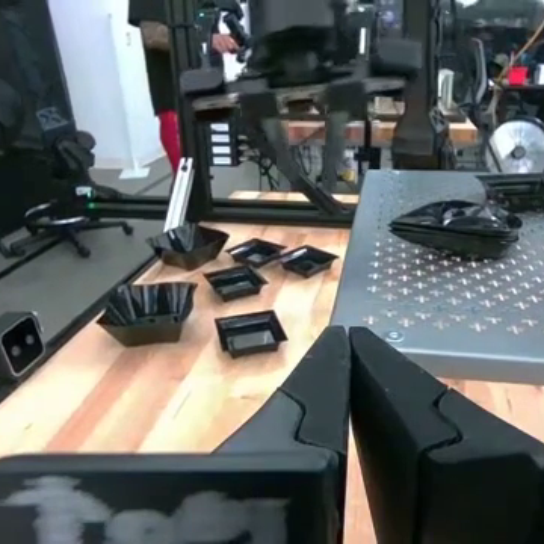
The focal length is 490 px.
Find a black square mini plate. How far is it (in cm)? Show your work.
Location: (238, 281)
Opposite edges: (213, 288), (260, 276)
Span in pixels = sqrt((260 - 213)**2 + (288 - 276)**2) = 49 px
True span ~ 5.7 cm
Distance = focal length * true span / span in pixels = 490 * 5.7 / 49 = 57.0 cm
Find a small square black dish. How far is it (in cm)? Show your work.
Location: (250, 331)
Opposite edges: (219, 339), (282, 328)
Span in pixels = sqrt((282 - 219)**2 + (339 - 328)**2) = 64 px
True span ~ 6.1 cm
Distance = focal length * true span / span in pixels = 490 * 6.1 / 64 = 46.7 cm
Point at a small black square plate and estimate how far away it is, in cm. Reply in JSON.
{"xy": [257, 251], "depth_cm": 67.4}
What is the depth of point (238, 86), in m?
0.381
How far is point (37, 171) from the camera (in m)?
2.903
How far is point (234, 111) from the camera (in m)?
0.403
